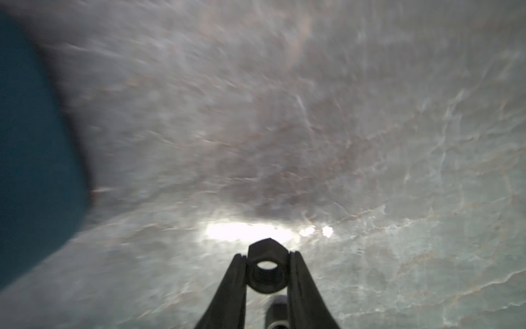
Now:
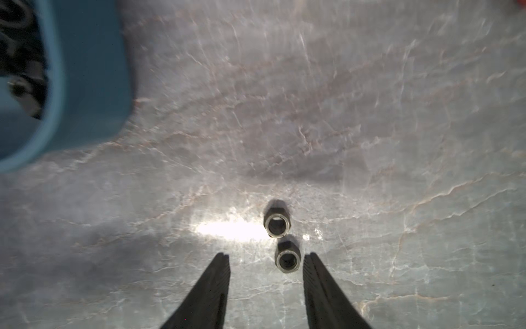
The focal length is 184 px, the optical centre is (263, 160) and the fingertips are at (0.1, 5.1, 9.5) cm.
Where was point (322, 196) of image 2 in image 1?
[336, 289]
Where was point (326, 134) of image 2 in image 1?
[339, 218]
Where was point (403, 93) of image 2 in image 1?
[444, 162]
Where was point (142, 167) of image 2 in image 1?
[114, 264]
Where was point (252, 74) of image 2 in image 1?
[236, 151]
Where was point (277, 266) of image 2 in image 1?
out of view
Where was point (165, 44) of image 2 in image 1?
[120, 121]
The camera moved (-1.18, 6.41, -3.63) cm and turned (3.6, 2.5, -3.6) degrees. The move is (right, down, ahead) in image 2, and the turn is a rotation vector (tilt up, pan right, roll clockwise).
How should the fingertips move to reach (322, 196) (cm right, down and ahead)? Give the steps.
Match in image 1: (336, 289)
Lens distortion: small
Without the rotation = (336, 289) rotated by (-3.6, -2.5, 3.6) degrees = (321, 309)
Shift in y = 309 − 196 = 113 px
Pixels from centre = 309 − 160 = 149 px
Depth = (focal length × move down − pixels from centre × move ahead) / shift = (184 × 6.41 − 149 × (-3.63)) / 113 = (1179.44 − (-540.87)) / 113 = 1720.31 / 113 = 15.2 cm
Right of the camera ≈ 4.9 cm
Down from the camera ≈ 2.8 cm
Offset = (right, down, depth) − fingertips = (4.9, 2.8, 15.2) − (0.1, 5.1, 9.5) = (4.8, -2.3, 5.7) cm
Is that point where the fingertips would close? no
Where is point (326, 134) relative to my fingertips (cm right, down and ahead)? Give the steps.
Match in image 1: (339, 218)
Lens distortion: small
Without the rotation = (339, 218) rotated by (-3.6, -2.5, 3.6) degrees = (327, 234)
Shift in y = 234 − 134 = 100 px
Pixels from centre = 234 − 160 = 74 px
Depth = (focal length × move down − pixels from centre × move ahead) / shift = (184 × 6.41 − 74 × (-3.63)) / 100 = (1179.44 − (-268.62)) / 100 = 1448.06 / 100 = 14.5 cm
Right of the camera = (x − centre x) × depth / focal length = (326 − 263) × 14.5 / 184 = 5.0 cm
Down from the camera = (y − centre y) × depth / focal length = (134 − 160) × 14.5 / 184 = -2.0 cm
Offset = (right, down, depth) − fingertips = (5.0, -2.0, 14.5) − (0.1, 5.1, 9.5) = (4.9, -7.1, 5.0) cm
Is that point where the fingertips would close? no
